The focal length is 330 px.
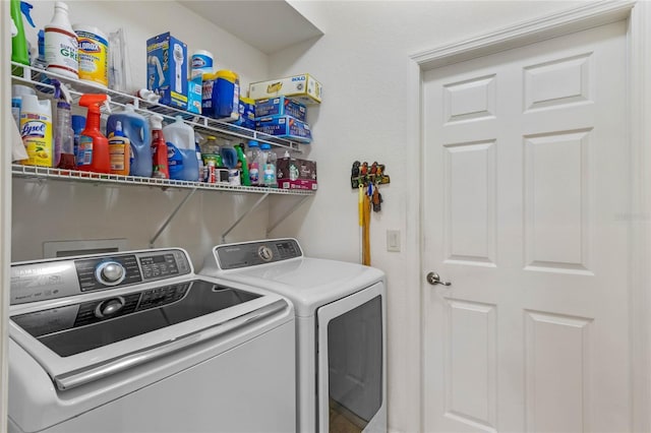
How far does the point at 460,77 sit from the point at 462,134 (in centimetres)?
31

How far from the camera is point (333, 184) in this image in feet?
6.96

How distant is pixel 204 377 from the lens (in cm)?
87

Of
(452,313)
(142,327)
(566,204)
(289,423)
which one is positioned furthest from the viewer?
(452,313)

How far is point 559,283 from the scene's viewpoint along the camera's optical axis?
156 centimetres

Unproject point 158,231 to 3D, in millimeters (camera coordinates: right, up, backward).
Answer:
(-854, -75, -1709)

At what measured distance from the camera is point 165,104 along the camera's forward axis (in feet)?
4.58

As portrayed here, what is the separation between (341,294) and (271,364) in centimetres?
43

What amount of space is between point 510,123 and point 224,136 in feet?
4.95

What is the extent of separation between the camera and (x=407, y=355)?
73.0 inches

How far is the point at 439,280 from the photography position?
1.85m

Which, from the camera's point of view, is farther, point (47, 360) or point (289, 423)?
point (289, 423)

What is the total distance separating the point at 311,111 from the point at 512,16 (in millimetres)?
1183

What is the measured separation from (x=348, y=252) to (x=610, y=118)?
1414 mm

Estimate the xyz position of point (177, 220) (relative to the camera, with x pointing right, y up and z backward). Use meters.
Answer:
(-0.80, -0.02, -1.82)

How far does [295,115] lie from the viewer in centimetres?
207

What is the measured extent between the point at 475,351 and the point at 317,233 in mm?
1115

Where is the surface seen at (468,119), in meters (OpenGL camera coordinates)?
(0.75, 0.51, -1.76)

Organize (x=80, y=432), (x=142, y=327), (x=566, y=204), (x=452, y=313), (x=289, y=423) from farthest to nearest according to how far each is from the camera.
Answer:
(x=452, y=313), (x=566, y=204), (x=289, y=423), (x=142, y=327), (x=80, y=432)

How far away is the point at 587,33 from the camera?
150cm

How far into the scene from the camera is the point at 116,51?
132 centimetres

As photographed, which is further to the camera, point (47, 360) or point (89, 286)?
point (89, 286)
